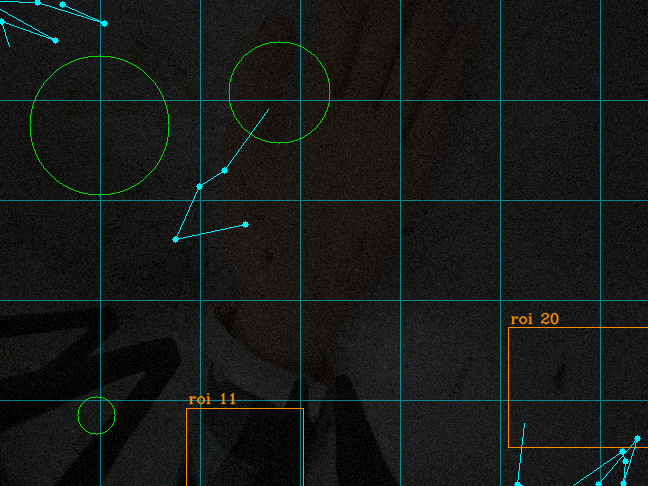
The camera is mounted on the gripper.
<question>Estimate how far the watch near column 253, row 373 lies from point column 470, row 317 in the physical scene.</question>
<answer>It comes to 0.108 m.</answer>
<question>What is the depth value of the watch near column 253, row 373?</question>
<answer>Close to 0.113 m.</answer>
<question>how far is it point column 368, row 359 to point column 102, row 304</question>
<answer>roughly 0.183 m</answer>
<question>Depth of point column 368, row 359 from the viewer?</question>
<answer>0.153 m from the camera.</answer>
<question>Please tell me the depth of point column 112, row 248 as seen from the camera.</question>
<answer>Its depth is about 0.180 m.</answer>
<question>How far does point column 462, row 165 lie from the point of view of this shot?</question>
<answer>Roughly 0.132 m from the viewpoint.</answer>
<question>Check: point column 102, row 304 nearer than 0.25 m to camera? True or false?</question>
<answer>True</answer>
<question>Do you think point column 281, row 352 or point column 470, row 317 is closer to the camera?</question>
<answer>Pretty sure it's point column 281, row 352.</answer>
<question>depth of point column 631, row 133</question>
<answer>0.118 m from the camera.</answer>
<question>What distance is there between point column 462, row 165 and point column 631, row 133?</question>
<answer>Around 0.067 m.</answer>
